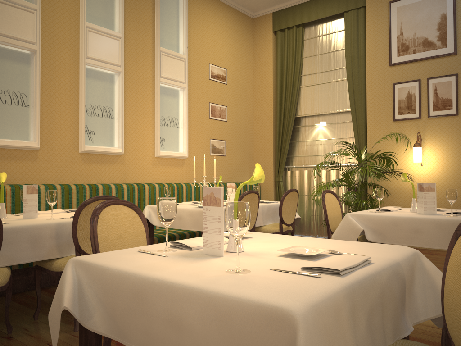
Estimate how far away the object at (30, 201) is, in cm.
330.5
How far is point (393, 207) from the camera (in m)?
4.178
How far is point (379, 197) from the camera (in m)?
3.767
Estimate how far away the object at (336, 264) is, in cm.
139.7
